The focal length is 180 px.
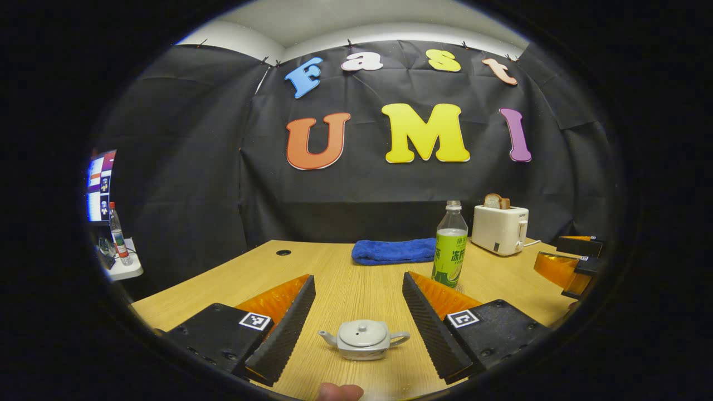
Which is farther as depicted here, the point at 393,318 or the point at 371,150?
the point at 371,150

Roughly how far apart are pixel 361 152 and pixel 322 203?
27.2 cm

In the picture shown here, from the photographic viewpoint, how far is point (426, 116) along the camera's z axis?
59.5cm

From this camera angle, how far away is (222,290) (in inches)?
10.43

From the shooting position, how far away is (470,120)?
543 mm

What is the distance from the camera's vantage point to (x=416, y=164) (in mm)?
619

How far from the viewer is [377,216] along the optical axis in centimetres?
65.3

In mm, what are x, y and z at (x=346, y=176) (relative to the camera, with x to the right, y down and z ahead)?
(-39, -128, 674)

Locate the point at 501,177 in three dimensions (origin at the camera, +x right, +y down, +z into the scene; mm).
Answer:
(576, -125, 528)

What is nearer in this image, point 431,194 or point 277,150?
point 431,194

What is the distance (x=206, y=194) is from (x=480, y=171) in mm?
1134

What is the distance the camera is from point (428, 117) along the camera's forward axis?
0.594 m

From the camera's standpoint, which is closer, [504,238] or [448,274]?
[448,274]

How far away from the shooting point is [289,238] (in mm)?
749

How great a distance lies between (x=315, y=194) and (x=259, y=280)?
437mm

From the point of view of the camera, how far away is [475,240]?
51.7cm

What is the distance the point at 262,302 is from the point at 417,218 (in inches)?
24.03

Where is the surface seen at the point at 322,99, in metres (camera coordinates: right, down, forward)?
(-0.165, -0.579, 0.708)

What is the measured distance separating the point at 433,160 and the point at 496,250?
1.392ft

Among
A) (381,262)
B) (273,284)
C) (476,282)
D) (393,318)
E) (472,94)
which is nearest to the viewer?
(393,318)

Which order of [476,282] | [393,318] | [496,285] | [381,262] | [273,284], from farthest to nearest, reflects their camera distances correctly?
[381,262]
[273,284]
[476,282]
[496,285]
[393,318]

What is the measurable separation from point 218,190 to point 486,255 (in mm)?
1073

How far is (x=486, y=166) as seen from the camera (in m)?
0.544
